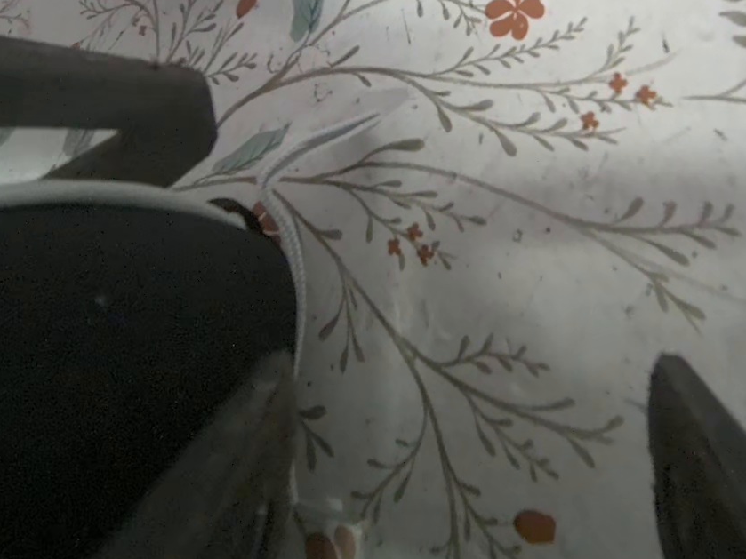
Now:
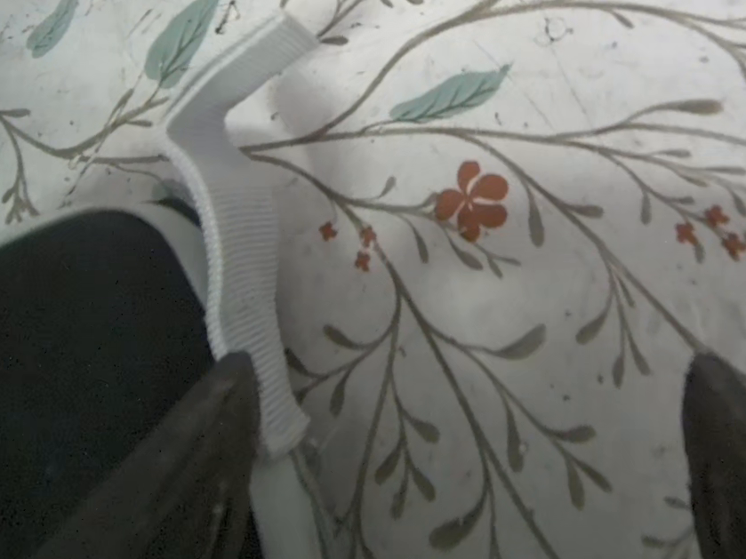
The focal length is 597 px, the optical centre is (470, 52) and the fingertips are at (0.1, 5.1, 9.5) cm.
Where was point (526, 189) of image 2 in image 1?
[294, 221]
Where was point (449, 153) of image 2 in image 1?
[247, 196]
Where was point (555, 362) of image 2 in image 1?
[304, 356]
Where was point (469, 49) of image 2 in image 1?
[264, 113]
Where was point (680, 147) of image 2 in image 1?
[395, 179]
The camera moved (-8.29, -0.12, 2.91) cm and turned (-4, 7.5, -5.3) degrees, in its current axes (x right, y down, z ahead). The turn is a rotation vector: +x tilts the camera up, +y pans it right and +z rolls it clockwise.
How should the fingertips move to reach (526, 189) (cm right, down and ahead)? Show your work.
Match in image 1: (294, 221)
Lens distortion: small
Without the rotation = (294, 221) rotated by (4, -7.5, 5.3) degrees = (195, 163)
Shift in x = 195 - 526 = -331 px
Pixels from centre = 195 - 470 = -275 px
Depth = (focal length × move right - pixels from centre × move ahead) / shift = (597 × (-8.29) - (-275) × 2.91) / (-331) = (-4949.13 - (-800.25)) / (-331) = -4148.88 / (-331) = 12.5 cm
Right of the camera ≈ 1.2 cm
Down from the camera ≈ 2.7 cm
Offset = (right, down, depth) - fingertips = (1.2, 2.7, 12.5) - (0.1, 5.1, 9.5) = (1.1, -2.4, 3.0) cm
Between the fingers? no
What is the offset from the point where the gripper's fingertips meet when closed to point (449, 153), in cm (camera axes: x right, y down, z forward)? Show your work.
Match in image 1: (247, 196)
Lens distortion: small
Without the rotation = (247, 196) rotated by (4, -7.5, 5.3) degrees = (145, 134)
Shift in x = 145 - 449 = -304 px
Pixels from centre = 145 - 470 = -325 px
Depth = (focal length × move right - pixels from centre × move ahead) / shift = (597 × (-8.29) - (-325) × 2.91) / (-304) = (-4949.13 - (-945.75)) / (-304) = -4003.38 / (-304) = 13.2 cm
Right of the camera = (x - centre x) × depth / focal length = (449 - 470) × 13.2 / 597 = -0.5 cm
Down from the camera = (y - centre y) × depth / focal length = (153 - 52) × 13.2 / 597 = 2.2 cm
Offset = (right, down, depth) - fingertips = (-0.5, 2.2, 13.2) - (0.1, 5.1, 9.5) = (-0.6, -2.9, 3.7) cm
Between the fingers? no
